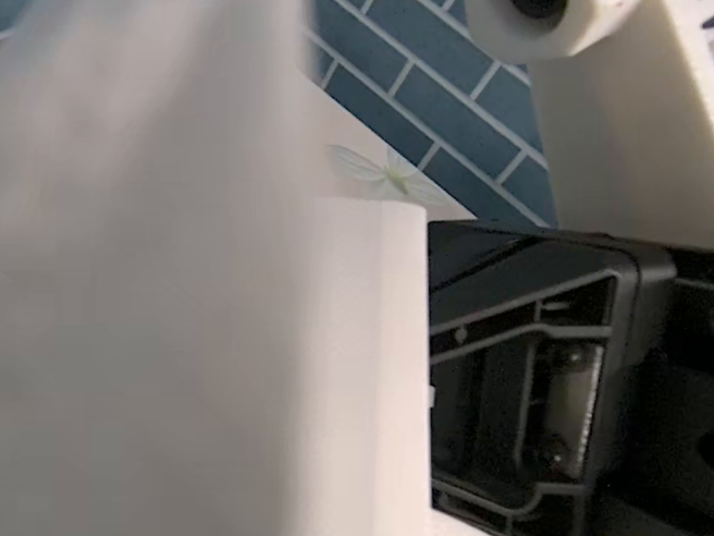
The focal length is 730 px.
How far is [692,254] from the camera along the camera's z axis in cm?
18.6

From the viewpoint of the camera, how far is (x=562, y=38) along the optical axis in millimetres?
166

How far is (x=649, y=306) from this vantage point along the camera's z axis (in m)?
0.176

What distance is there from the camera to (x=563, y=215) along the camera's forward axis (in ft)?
0.646

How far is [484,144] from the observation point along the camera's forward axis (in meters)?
0.757

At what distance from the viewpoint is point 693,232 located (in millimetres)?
179

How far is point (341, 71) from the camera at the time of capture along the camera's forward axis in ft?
2.583

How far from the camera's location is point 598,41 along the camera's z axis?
17.2cm

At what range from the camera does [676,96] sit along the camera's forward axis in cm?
16.8
